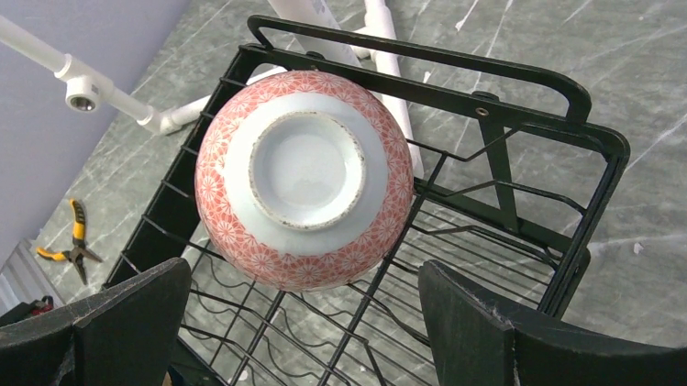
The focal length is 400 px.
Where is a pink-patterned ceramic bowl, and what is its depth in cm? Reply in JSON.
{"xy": [304, 164], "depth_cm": 16.0}
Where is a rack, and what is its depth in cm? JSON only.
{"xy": [304, 364], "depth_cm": 42.8}
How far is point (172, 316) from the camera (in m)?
0.133
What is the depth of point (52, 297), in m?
0.638
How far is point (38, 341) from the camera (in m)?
0.072
